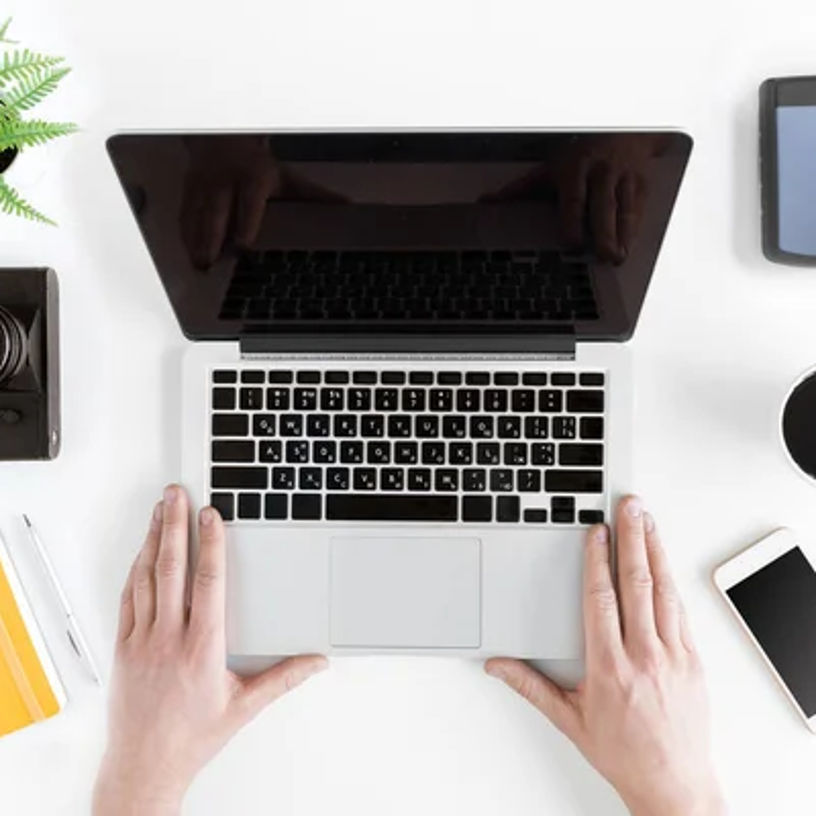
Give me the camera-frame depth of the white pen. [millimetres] 824 millimetres
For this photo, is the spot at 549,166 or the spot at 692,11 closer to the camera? the spot at 549,166
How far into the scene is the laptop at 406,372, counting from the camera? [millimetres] 796 millimetres
